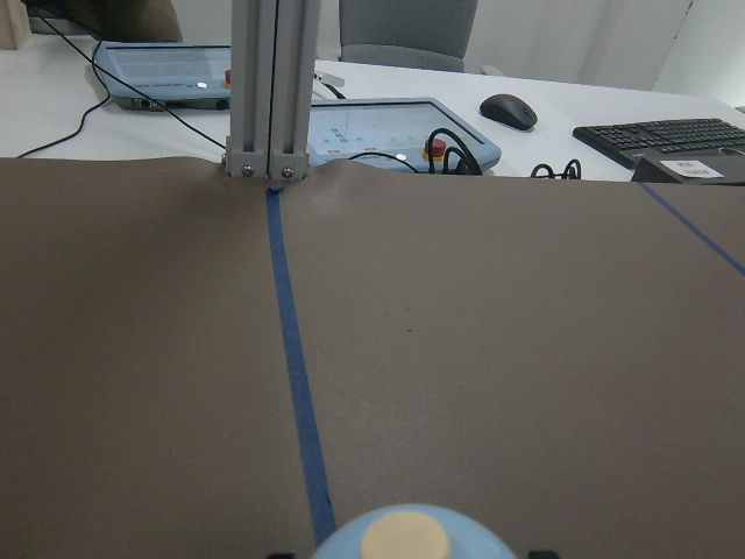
The true length of the mouse, not its pixel size, is 101 millimeters.
The mouse has a width of 55 millimeters.
Checking the keyboard against the aluminium post, the farther from the camera turns out to be the keyboard.
Between the mouse and the cream button, the one lying at greater depth is the mouse.
